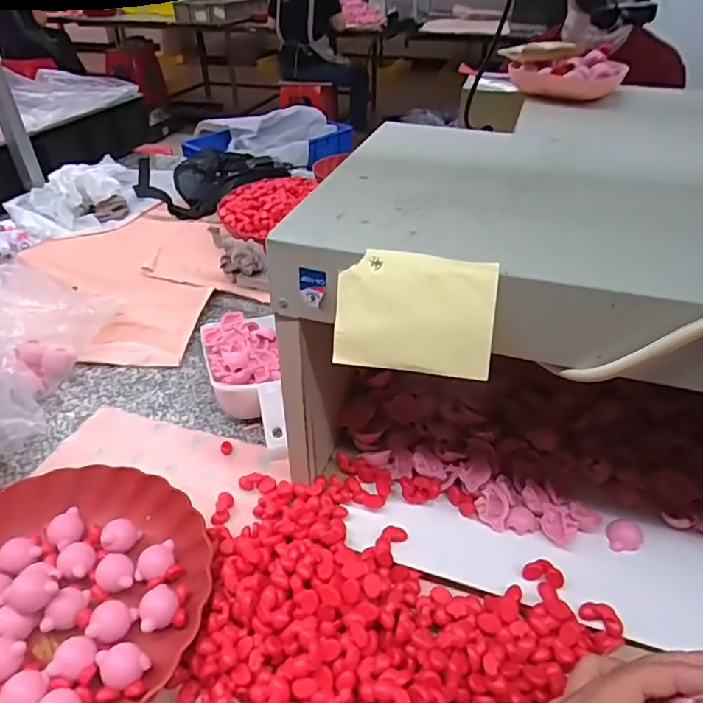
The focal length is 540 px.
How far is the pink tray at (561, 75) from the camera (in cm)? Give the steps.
Edge pixels: (513, 84), (628, 68)
Physical span: about 15.5 cm
Span in the image = sqrt((628 - 513)^2 + (84 - 68)^2) = 116 px
Depth = focal length * physical span / span in the image = 540 * 15.5 / 116 = 72.2 cm
